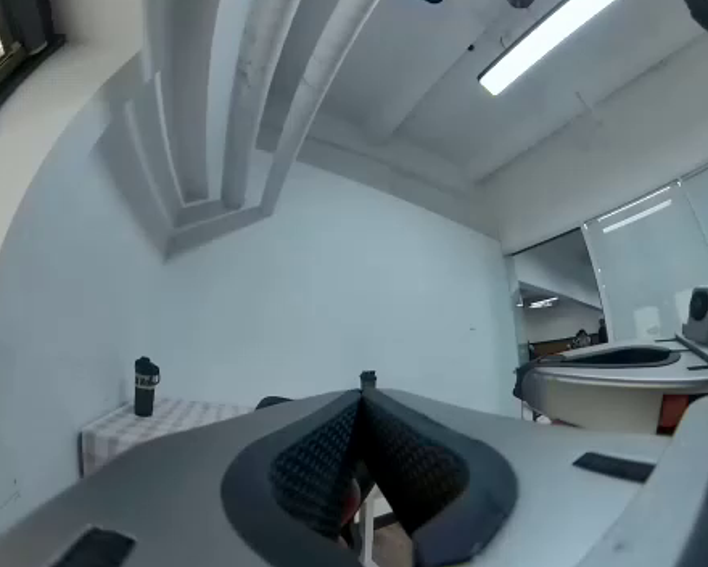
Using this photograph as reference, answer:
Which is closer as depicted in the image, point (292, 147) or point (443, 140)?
point (292, 147)

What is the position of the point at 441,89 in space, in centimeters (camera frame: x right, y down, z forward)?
(87.4, -196.5, 193.7)

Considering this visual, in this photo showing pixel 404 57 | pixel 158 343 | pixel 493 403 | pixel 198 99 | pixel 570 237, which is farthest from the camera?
pixel 570 237

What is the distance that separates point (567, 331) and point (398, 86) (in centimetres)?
375.5

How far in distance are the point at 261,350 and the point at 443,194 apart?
8.052 feet

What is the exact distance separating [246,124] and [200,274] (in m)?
0.85

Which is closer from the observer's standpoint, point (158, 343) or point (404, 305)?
point (158, 343)

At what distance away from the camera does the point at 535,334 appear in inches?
116.91

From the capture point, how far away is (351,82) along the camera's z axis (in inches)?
74.47

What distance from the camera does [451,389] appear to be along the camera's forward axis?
1.85 m

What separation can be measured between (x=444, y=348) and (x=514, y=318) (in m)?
1.28

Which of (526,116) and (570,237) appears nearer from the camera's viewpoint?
(526,116)

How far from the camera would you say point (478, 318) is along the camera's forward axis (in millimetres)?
2245

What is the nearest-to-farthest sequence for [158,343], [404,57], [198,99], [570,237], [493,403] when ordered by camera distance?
[198,99], [158,343], [404,57], [493,403], [570,237]

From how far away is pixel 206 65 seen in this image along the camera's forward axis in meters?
0.65

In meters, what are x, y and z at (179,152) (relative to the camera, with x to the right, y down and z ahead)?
(-0.969, -0.700, 1.070)

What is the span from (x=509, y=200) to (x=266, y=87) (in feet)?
11.18

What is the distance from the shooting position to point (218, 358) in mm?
1217

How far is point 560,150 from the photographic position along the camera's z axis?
225.6 cm

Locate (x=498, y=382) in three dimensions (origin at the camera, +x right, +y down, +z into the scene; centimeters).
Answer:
(142.8, 101.9, 213.6)

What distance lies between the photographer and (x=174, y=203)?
122.0cm

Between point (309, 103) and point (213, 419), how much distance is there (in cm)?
131.9

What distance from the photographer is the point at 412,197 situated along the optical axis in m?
2.30
